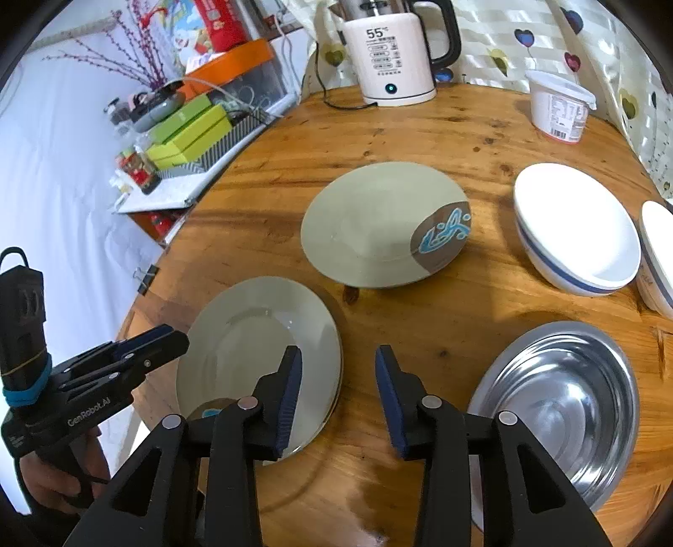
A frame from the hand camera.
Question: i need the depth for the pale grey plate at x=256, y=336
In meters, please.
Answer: 0.203 meters

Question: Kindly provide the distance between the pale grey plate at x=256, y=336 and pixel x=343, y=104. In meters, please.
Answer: 0.479 meters

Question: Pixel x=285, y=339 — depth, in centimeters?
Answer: 19.4 centimeters

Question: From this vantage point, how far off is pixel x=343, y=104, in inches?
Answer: 17.1 inches

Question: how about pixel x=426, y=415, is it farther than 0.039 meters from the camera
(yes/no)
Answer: yes

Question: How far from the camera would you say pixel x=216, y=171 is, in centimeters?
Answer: 47.0 centimeters

